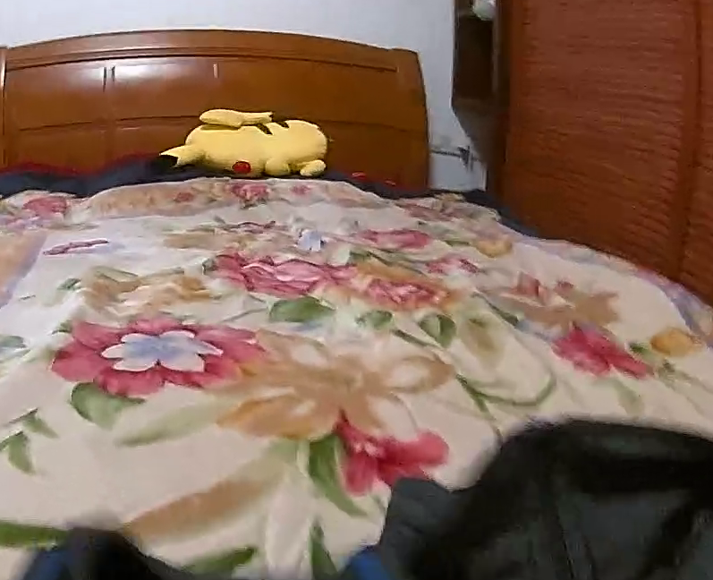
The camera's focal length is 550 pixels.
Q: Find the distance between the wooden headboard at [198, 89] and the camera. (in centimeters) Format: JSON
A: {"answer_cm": 158.1}
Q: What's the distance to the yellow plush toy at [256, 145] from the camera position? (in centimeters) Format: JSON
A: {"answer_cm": 148.0}
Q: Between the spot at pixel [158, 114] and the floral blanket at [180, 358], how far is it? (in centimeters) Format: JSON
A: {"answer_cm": 127.5}
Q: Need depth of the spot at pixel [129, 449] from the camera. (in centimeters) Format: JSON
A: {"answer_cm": 34.7}
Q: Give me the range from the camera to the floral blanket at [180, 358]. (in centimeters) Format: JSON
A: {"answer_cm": 50.1}
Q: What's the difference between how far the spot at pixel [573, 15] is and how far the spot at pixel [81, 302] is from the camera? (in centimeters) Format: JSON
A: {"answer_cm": 67.7}
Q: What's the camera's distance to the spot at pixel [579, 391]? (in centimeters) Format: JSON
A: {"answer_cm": 53.1}
